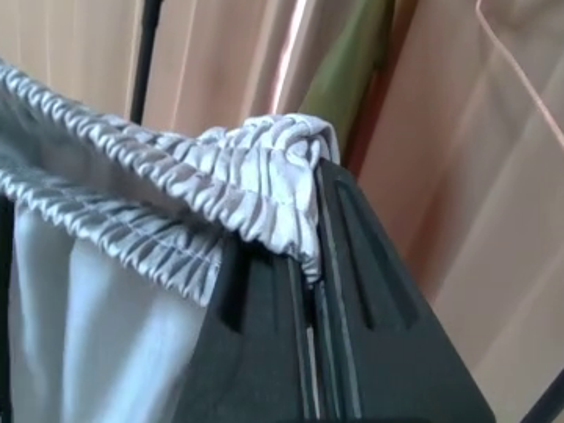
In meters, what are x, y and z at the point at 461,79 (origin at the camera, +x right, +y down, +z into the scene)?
(0.239, -0.177, 0.685)

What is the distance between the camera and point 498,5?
622 mm

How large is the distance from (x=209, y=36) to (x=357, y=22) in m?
0.279

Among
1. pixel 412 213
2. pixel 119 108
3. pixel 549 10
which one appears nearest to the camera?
pixel 549 10

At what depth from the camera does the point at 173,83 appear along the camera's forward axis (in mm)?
1004

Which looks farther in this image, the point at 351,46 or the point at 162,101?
the point at 162,101

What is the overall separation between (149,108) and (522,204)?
731 mm

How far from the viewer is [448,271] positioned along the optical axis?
808 mm

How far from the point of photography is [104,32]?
1033 millimetres

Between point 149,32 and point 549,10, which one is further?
point 149,32

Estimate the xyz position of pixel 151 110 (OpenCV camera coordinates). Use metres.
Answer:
(-0.275, -0.212, 1.059)

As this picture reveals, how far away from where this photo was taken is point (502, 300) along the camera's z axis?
773mm

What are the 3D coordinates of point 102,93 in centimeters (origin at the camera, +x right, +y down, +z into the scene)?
(-40.1, -26.4, 111.9)

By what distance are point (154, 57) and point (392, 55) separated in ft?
1.633

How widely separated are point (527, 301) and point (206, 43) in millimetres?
649

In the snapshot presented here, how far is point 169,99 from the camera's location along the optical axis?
1.025 metres

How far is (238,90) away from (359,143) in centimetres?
23.0

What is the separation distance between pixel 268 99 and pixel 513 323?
0.519 m

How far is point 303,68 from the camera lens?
80.8 centimetres

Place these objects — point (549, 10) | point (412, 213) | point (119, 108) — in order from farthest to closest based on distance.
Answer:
point (119, 108) > point (412, 213) > point (549, 10)

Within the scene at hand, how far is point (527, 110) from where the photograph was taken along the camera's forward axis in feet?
2.161

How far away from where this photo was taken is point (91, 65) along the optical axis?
1.085 meters

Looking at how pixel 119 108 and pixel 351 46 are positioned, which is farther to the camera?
pixel 119 108
